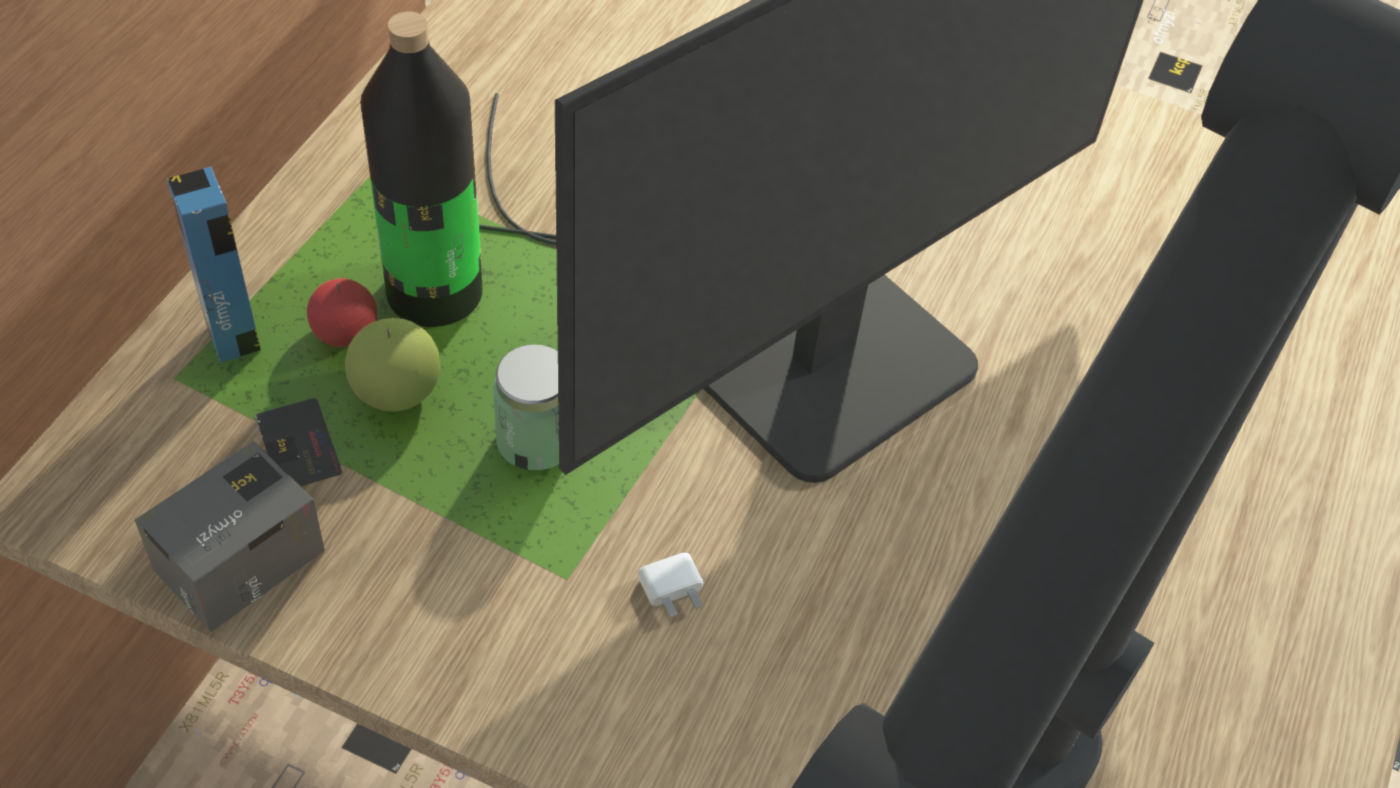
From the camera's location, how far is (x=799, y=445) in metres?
1.439

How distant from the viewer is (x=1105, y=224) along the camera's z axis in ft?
5.372

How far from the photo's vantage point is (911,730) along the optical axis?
0.702m

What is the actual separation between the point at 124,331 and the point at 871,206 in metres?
0.881

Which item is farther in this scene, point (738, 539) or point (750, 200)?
point (738, 539)

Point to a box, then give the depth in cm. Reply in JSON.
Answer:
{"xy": [231, 535], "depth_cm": 127.4}

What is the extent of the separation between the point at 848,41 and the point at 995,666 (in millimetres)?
575

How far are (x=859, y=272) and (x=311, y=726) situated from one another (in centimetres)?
121.5

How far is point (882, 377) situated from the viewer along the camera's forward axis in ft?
4.888

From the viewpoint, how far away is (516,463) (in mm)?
1409

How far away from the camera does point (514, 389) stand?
134.8 centimetres

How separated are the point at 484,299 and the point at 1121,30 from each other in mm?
609

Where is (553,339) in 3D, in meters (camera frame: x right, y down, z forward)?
(-0.132, -0.049, 1.507)

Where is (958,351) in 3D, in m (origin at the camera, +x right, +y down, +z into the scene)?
(0.234, -0.038, 1.514)

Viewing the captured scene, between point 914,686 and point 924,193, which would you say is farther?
point 924,193

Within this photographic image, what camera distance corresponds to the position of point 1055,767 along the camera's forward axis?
1241mm

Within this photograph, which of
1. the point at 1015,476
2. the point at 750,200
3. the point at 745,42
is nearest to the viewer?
the point at 745,42

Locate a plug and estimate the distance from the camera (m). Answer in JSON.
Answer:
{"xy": [671, 582], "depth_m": 1.340}

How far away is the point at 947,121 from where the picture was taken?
1322mm
